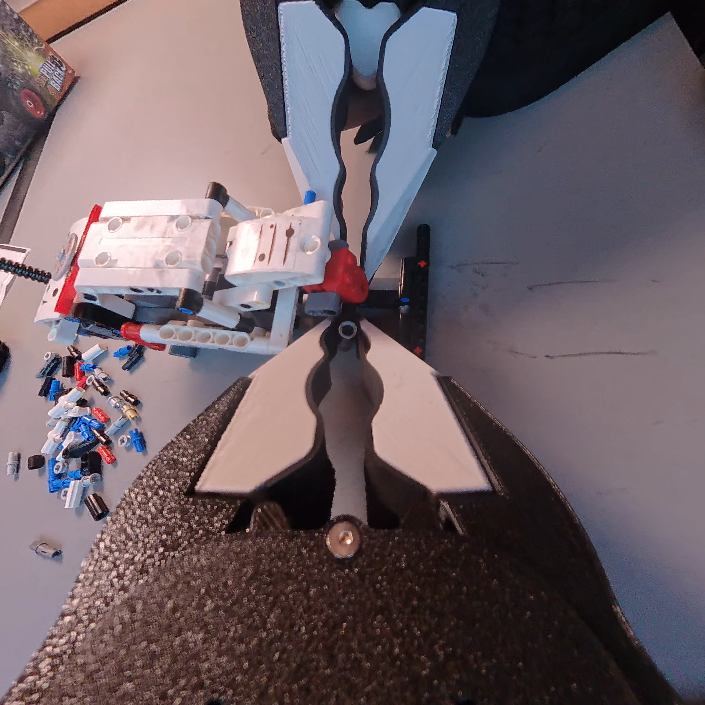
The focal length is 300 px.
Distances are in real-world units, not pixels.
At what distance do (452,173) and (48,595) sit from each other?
36.2 cm

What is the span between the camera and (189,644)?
0.04m

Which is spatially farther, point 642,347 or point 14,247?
point 14,247

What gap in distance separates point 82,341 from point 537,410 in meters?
0.33

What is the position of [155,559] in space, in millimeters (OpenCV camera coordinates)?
(-35, 37, 53)

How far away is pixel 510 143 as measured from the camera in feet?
0.59

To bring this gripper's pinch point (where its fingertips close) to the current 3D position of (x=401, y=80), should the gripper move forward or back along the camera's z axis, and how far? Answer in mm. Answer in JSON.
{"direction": "back", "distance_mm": 40}

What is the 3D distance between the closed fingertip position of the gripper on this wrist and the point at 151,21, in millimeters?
523

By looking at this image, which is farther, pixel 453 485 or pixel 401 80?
pixel 401 80

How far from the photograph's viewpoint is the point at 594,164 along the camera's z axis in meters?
0.16

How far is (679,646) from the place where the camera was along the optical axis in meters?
0.10

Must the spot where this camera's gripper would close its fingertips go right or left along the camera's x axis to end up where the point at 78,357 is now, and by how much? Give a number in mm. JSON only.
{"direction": "left", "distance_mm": 215}

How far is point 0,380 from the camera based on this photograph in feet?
0.84

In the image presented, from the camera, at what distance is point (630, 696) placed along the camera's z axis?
0.122 feet

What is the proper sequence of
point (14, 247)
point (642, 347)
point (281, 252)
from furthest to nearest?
point (14, 247) > point (642, 347) > point (281, 252)

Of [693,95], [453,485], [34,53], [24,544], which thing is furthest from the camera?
[34,53]

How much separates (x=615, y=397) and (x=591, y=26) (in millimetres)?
207

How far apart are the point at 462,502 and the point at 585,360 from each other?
11.6 cm

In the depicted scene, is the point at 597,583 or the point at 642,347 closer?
the point at 597,583

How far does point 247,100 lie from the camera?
0.27 m

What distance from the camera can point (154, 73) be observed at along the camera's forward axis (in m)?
0.33

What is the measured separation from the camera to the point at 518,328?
14.9cm

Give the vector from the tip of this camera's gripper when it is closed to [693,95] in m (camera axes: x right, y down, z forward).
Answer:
(0.180, -0.121, 0.004)

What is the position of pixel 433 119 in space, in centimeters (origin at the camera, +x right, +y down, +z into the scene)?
(3.2, -9.2, 11.7)

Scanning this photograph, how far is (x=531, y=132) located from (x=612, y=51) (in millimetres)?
67

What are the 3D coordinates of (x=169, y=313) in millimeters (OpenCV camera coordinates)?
(-90, -19, 146)

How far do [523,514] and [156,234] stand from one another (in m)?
0.15
